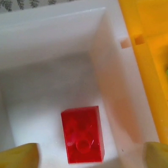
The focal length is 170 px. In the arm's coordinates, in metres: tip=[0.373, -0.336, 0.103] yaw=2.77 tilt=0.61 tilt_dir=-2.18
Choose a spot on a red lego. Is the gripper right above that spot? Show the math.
Red lego: at (82, 134)
Where the gripper would land: (85, 141)
Error right in the image ≈ -0.003 m
Error up in the image ≈ 0.004 m
Image right, in the arm's axes = (cos(yaw), sin(yaw)) = (cos(2.77), sin(2.77)) = (-0.932, 0.363)
Image up, in the arm's axes = (-sin(yaw), cos(yaw)) = (-0.363, -0.932)
Move = error right × image right + error up × image up = -0.003 × (-0.932, 0.363) + 0.004 × (-0.363, -0.932) = (0.001, -0.005) m
New position = tip + move = (0.373, -0.336) + (0.001, -0.005) = (0.374, -0.341) m
Distance to move = √(0.001² + (-0.005)²) = 0.005 m
Lined up (within 0.02 m)? 0.005 < 0.02, so yes
